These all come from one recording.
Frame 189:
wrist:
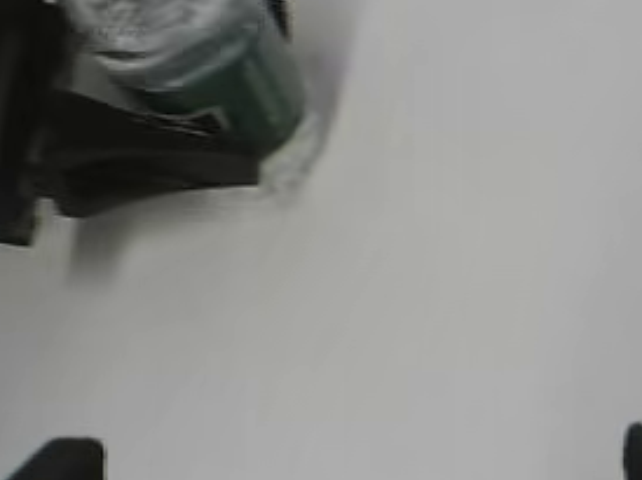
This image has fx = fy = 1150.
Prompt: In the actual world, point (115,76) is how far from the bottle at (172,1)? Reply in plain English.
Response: As the crow flies, point (115,76) to the bottle at (172,1) is 1.4in.

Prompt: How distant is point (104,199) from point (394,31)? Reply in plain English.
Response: The segment joining point (394,31) and point (104,199) has a length of 5.3in.

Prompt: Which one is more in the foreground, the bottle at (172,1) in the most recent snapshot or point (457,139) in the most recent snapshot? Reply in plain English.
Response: Looking at the bottle at (172,1) in the most recent snapshot and point (457,139) in the most recent snapshot, the camera sits closer to the bottle at (172,1) in the most recent snapshot.

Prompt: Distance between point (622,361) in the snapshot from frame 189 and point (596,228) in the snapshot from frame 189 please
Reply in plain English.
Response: From point (622,361) in the snapshot from frame 189 to point (596,228) in the snapshot from frame 189 it is 2.0in.

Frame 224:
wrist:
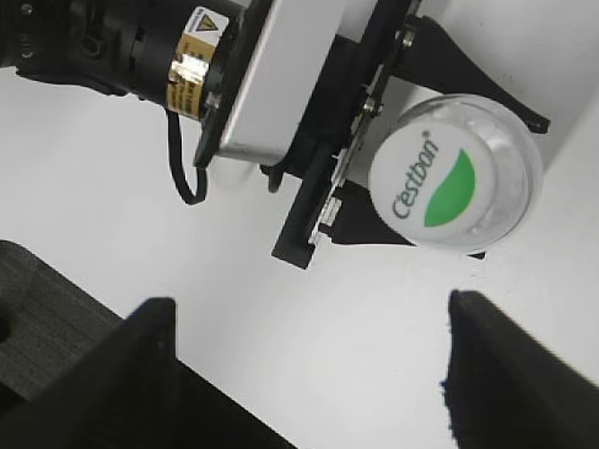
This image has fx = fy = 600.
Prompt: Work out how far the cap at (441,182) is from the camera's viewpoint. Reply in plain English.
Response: The camera sees the cap at (441,182) at a depth of 5.7in.

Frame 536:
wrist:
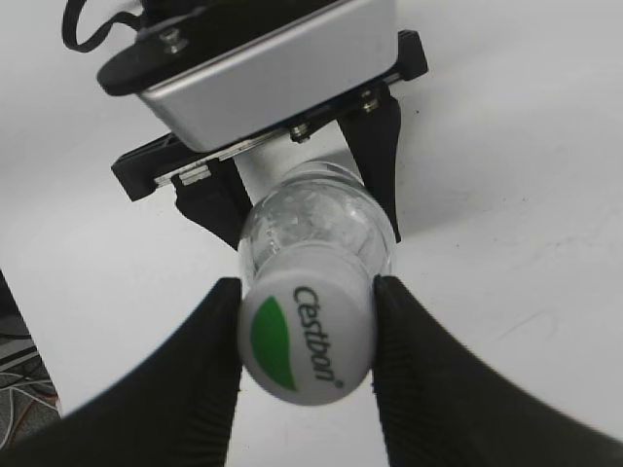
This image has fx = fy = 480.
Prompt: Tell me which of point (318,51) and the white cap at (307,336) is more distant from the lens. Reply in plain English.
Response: Of point (318,51) and the white cap at (307,336), the more remote from the camera is point (318,51).

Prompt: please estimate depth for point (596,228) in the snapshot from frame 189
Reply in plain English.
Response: Point (596,228) in the snapshot from frame 189 appears at a camera distance of 15.7in.

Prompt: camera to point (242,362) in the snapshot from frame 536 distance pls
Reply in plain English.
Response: Point (242,362) in the snapshot from frame 536 appears at a camera distance of 4.1in.

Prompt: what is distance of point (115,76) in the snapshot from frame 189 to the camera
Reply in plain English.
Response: The photo places point (115,76) in the snapshot from frame 189 at a depth of 14.7in.

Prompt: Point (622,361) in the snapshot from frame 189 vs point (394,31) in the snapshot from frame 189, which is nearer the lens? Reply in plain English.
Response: Comparing how far point (622,361) in the snapshot from frame 189 and point (394,31) in the snapshot from frame 189 are from the camera, the nearer is point (622,361) in the snapshot from frame 189.

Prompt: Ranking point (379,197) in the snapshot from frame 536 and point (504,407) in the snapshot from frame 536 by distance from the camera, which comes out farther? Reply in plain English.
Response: Ranking point (379,197) in the snapshot from frame 536 and point (504,407) in the snapshot from frame 536 by depth, the farther comes out as point (379,197) in the snapshot from frame 536.

